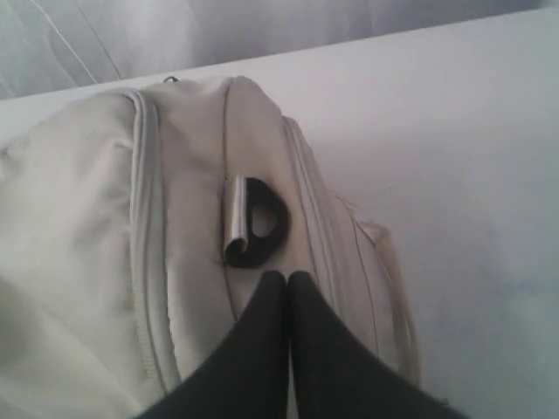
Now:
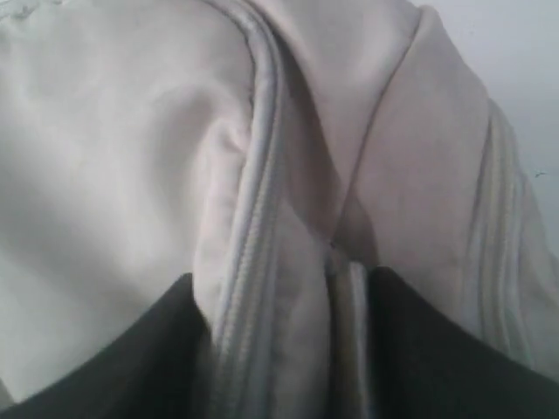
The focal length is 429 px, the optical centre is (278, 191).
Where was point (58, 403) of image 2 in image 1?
on the gripper
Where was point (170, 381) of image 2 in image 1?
on the gripper
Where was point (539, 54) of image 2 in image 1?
[383, 118]
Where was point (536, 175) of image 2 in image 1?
[385, 193]
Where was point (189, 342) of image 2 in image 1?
on the gripper
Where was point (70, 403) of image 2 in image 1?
on the gripper
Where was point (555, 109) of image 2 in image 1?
[394, 150]
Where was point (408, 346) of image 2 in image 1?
on the gripper
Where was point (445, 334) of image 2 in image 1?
on the gripper
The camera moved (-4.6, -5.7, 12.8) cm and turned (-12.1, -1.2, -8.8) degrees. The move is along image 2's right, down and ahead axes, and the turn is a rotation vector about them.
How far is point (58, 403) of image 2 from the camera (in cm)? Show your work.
In image 1: it moves with the camera, so can't triangulate
Depth by eye ≈ 6.4 cm
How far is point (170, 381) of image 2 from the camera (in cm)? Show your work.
In image 1: it moves with the camera, so can't triangulate
Depth by eye ≈ 8.6 cm
